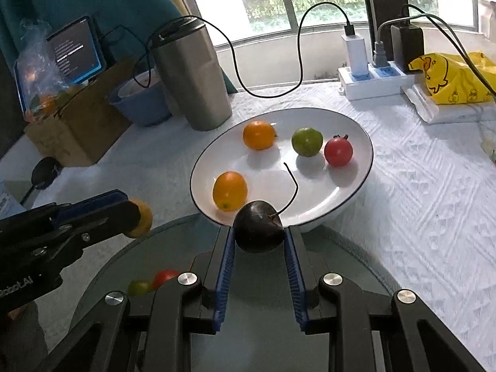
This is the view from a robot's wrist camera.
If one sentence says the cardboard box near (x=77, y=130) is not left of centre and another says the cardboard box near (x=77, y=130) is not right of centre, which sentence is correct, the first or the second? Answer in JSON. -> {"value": "the second"}
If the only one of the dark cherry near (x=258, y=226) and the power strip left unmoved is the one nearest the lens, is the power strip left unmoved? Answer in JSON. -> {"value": "no"}
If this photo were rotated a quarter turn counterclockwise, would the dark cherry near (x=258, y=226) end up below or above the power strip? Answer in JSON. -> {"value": "below"}
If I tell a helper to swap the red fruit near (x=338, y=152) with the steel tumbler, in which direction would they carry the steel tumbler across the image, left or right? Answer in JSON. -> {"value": "right"}
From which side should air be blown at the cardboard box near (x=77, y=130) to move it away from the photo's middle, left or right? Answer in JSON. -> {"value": "right"}
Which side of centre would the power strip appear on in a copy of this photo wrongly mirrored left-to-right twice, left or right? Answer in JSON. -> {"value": "right"}
